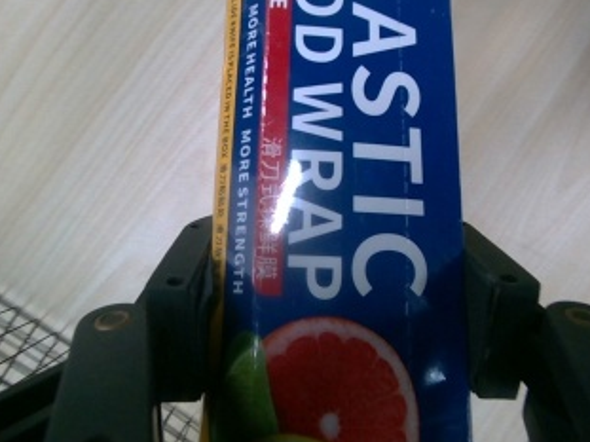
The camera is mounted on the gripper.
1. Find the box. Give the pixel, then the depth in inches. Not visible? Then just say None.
<338, 226>, 3.2 in
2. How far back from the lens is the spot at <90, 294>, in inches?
~9.1 in
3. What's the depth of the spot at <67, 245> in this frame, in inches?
~9.0 in
